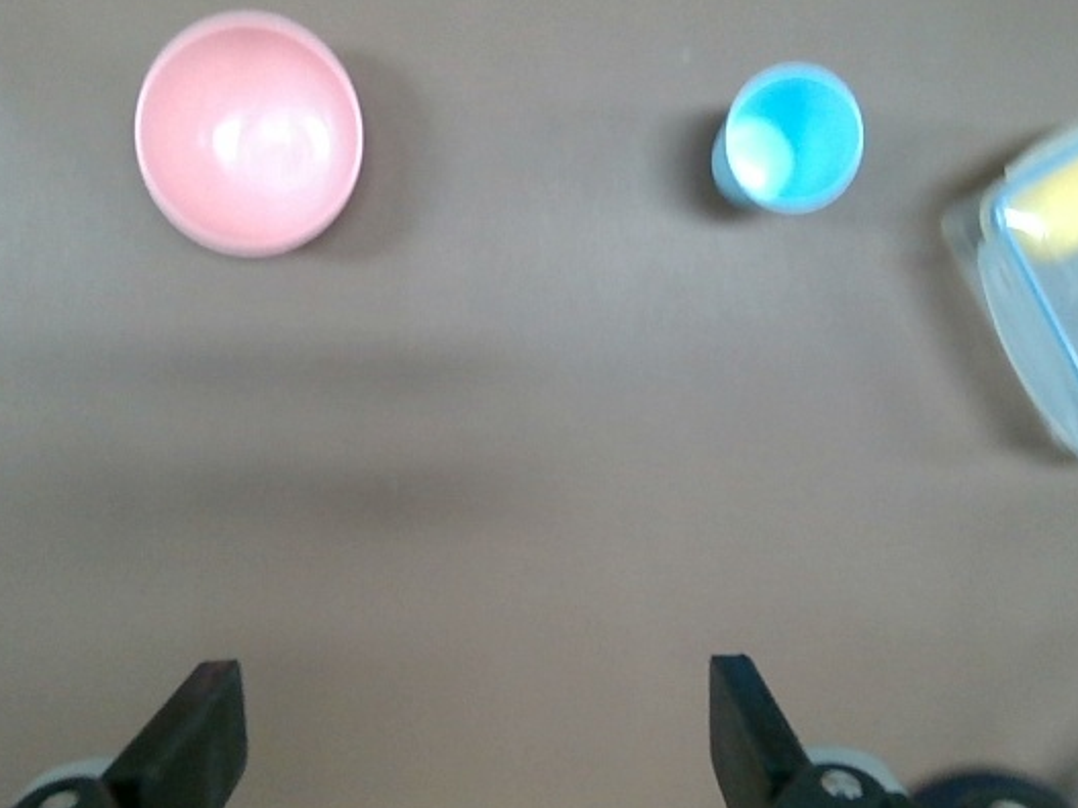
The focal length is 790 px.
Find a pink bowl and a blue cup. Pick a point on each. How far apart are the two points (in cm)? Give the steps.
Pink bowl: at (248, 109), depth ≈ 49.8 cm
Blue cup: at (788, 146), depth ≈ 51.0 cm
Gap across the image ≈ 34.5 cm
Depth gap = 51.0 − 49.8 = 1.2 cm
Distance = √(gap across the image² + depth gap²) = √(34.5² + 1.2²) = 34.5 cm
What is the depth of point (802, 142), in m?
0.499
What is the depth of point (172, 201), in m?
0.475
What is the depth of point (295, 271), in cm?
52.6
